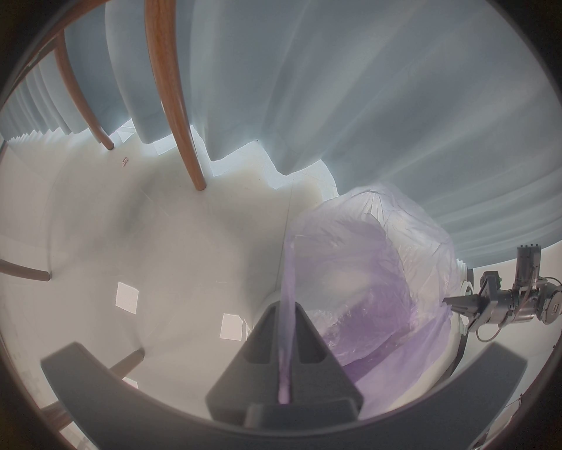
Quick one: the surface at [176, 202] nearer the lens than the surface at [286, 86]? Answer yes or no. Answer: no
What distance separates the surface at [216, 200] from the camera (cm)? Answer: 34.1 cm
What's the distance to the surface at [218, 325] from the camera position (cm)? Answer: 27.4 cm
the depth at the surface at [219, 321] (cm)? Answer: 27.7 cm
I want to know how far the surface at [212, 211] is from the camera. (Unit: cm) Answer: 33.2 cm
